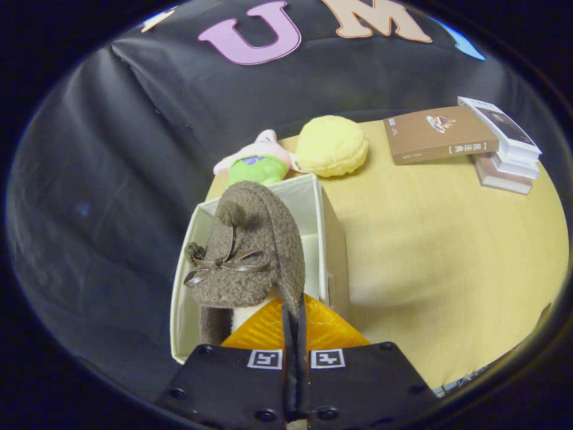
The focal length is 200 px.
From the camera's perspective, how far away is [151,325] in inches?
19.92

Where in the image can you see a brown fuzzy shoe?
(250,251)

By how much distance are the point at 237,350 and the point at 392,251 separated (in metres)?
0.304

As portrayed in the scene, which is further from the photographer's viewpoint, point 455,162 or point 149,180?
point 149,180

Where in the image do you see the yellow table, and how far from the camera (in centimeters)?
[435,257], 25.1 centimeters

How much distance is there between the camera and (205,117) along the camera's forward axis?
63.7 cm

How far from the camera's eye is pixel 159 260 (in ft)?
2.115

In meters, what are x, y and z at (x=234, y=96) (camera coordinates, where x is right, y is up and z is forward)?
(-0.193, 0.493, 0.568)

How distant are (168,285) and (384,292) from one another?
0.782 metres

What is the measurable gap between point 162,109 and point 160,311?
0.931m

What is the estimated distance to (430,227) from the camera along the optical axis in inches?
10.93

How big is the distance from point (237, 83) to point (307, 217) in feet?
2.027

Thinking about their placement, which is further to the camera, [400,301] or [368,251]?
[368,251]

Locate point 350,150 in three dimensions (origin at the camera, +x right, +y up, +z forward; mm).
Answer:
(120, 142, 343)

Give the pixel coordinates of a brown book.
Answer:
(439, 134)

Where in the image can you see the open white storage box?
(328, 238)

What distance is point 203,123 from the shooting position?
2.158 feet

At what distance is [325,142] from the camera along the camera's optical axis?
360 millimetres

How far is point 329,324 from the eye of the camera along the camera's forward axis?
3.71 inches

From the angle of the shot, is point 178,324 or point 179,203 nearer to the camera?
point 178,324

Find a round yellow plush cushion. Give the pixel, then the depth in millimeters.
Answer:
(331, 146), 353 millimeters

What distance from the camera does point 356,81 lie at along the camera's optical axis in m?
0.463
